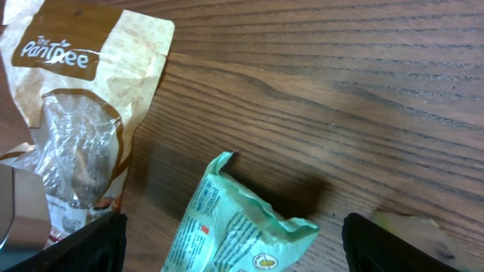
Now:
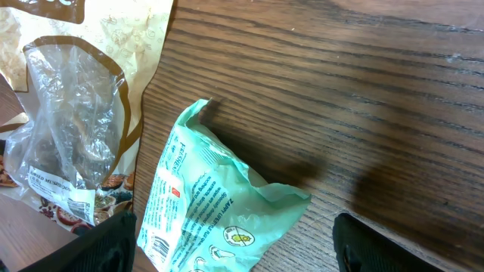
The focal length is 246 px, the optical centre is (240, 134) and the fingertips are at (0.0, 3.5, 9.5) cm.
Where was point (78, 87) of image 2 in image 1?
[83, 126]
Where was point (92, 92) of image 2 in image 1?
[94, 131]
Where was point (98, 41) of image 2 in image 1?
[104, 94]
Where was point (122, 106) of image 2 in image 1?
[117, 142]
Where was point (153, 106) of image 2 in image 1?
[141, 142]
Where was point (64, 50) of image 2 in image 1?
[76, 98]
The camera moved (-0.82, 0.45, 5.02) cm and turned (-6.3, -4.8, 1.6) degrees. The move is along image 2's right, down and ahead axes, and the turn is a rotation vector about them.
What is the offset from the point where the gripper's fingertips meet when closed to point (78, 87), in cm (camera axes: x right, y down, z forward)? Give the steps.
Match in image 1: (83, 126)
Lens distortion: small
Corrected for the turn = (83, 126) rotated by (6.3, 4.8, -1.6) degrees = (109, 104)
Shift in x = 109 - 78 = 31 px
Pixels from centre = 109 - 240 = -131 px
Depth = (focal length × move right - pixels from centre × move ahead) / shift = (246 × (-0.82) - (-131) × 5.02) / 31 = (-201.72 - (-657.62)) / 31 = 455.9 / 31 = 14.7 cm
Right of the camera ≈ -9.8 cm
Down from the camera ≈ -2.9 cm
From the fingertips = (right, down, depth) - fingertips = (-9.8, -2.9, 14.7) - (0.0, 3.5, 9.5) = (-9.8, -6.4, 5.2) cm
Would the fingertips close on that exact spot? no
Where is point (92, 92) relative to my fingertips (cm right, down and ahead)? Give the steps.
Match in image 1: (94, 131)
Lens distortion: small
Corrected for the turn = (94, 131) rotated by (6.3, 4.8, -1.6) degrees = (119, 108)
Shift in x = 119 - 92 = 27 px
Pixels from centre = 119 - 240 = -121 px
Depth = (focal length × move right - pixels from centre × move ahead) / shift = (246 × (-0.82) - (-121) × 5.02) / 27 = (-201.72 - (-607.42)) / 27 = 405.7 / 27 = 15.0 cm
Right of the camera = (x - centre x) × depth / focal length = (92 - 240) × 15.0 / 246 = -9.0 cm
Down from the camera = (y - centre y) × depth / focal length = (92 - 134) × 15.0 / 246 = -2.6 cm
From the fingertips = (right, down, depth) - fingertips = (-9.0, -2.6, 15.0) - (0.0, 3.5, 9.5) = (-9.0, -6.1, 5.5) cm
Would the fingertips close on that exact spot? no
